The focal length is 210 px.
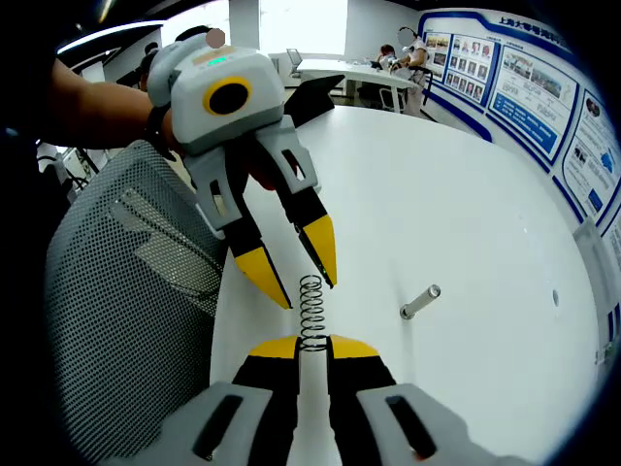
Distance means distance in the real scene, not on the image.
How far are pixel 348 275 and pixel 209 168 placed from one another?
0.17m

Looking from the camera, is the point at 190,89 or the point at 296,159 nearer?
the point at 190,89

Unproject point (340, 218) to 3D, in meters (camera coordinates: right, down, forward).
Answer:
(0.033, -0.027, 0.260)

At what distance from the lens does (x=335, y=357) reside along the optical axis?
78 mm

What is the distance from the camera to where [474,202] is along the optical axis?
303 millimetres

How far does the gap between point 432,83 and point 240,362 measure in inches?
169.84

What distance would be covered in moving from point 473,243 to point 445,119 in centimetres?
348.1

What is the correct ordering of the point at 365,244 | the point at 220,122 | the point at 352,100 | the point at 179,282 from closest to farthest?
the point at 220,122 < the point at 179,282 < the point at 365,244 < the point at 352,100

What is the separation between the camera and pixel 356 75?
4.657 ft

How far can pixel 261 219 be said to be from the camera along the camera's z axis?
0.26 meters

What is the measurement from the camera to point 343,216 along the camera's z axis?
26.2cm

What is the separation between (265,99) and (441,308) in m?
0.25

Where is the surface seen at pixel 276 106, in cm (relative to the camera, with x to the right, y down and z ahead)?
(-2.6, -8.9, 11.4)

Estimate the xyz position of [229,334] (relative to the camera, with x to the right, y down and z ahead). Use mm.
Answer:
(-82, 91, 170)

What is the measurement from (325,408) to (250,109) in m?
0.23

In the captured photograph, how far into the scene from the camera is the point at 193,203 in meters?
0.20

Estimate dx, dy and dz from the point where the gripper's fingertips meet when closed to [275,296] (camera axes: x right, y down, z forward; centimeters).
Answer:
(-3.0, -2.4, 0.4)

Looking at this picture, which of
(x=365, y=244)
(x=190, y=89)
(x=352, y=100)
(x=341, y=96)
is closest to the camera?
(x=190, y=89)

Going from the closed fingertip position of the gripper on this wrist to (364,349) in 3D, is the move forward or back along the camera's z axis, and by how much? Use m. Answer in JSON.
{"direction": "back", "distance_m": 0.043}

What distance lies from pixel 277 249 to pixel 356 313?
0.366 ft

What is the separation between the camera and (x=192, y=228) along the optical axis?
0.679 feet

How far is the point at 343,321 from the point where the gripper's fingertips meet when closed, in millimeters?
64

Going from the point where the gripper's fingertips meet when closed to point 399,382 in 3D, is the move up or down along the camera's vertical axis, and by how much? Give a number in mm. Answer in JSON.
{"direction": "down", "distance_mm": 71}

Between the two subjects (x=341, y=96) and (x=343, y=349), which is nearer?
(x=343, y=349)

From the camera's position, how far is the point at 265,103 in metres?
0.11

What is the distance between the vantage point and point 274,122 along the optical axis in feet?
0.43

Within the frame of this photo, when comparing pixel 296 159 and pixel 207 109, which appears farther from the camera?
pixel 296 159
